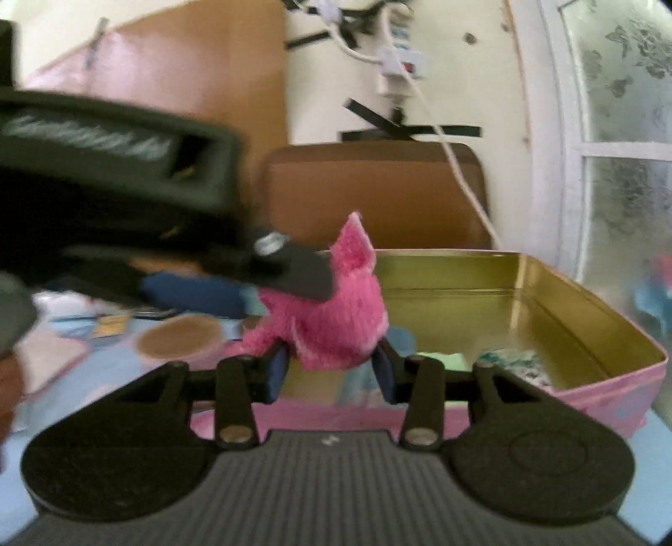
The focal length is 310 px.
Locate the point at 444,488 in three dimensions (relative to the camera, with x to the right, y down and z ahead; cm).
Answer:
(2.0, 3.7, 4.3)

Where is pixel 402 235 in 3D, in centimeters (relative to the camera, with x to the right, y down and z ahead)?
(9.9, -5.6, 43.6)

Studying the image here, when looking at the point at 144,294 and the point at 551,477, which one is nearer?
the point at 551,477

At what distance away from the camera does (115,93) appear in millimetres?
383

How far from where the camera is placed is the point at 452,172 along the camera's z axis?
1.342 feet

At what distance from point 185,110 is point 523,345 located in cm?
55.3

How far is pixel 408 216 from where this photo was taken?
1.407 ft

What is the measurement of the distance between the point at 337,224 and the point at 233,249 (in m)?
0.370

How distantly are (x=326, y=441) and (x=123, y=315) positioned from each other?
18.68 inches

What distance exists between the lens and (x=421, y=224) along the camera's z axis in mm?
431

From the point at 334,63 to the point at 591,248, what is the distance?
1.590ft

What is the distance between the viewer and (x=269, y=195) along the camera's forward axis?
17.16 inches

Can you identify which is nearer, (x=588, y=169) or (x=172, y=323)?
(x=172, y=323)

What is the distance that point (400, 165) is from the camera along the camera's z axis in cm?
41.2

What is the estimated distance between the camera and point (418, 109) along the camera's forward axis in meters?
0.412

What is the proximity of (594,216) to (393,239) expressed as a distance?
324 millimetres

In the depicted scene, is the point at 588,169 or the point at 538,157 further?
the point at 538,157

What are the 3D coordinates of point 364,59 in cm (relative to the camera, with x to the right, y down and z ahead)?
(4.0, -27.6, 32.8)

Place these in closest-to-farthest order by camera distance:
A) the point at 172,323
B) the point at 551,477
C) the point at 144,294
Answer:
the point at 551,477
the point at 144,294
the point at 172,323

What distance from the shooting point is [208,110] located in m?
0.400

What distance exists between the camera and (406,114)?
1.359 ft

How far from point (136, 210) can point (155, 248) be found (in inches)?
0.67

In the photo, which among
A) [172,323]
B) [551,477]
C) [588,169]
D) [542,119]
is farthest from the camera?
[542,119]
